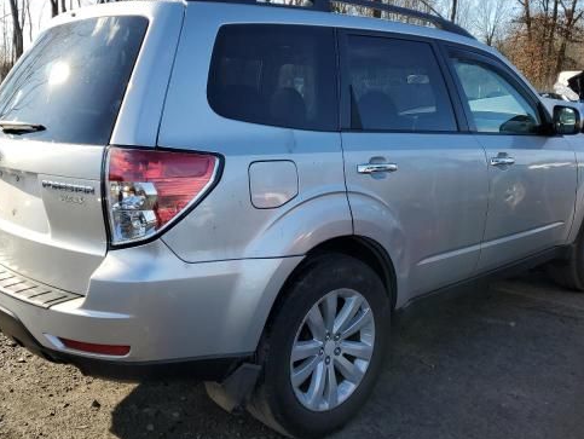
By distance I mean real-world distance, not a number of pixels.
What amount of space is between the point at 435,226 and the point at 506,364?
1.02 m

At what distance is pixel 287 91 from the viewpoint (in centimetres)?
274

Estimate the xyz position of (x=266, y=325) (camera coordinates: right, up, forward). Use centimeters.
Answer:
(-10, -43, 259)

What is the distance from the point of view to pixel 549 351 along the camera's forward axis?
385 centimetres

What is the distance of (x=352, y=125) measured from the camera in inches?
116

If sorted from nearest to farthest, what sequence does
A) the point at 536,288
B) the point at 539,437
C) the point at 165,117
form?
1. the point at 165,117
2. the point at 539,437
3. the point at 536,288

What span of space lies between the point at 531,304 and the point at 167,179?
3.38 meters

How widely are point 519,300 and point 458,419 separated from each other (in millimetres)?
1944

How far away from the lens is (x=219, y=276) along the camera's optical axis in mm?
2345

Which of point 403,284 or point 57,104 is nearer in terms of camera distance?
point 57,104

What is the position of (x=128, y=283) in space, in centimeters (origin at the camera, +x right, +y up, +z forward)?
(-57, -22, 222)

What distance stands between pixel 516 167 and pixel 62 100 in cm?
263

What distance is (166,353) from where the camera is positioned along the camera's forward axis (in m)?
2.33

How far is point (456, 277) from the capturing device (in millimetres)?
3610

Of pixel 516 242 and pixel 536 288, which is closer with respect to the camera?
pixel 516 242

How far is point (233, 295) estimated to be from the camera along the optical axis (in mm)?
2387

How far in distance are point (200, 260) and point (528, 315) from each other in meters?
2.99

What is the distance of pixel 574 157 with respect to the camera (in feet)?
14.6

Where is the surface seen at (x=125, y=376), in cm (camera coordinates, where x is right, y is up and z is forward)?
(-62, -59, 237)

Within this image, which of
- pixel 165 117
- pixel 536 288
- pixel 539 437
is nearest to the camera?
pixel 165 117

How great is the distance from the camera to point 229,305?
239 cm

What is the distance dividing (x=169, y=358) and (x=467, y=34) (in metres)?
2.78
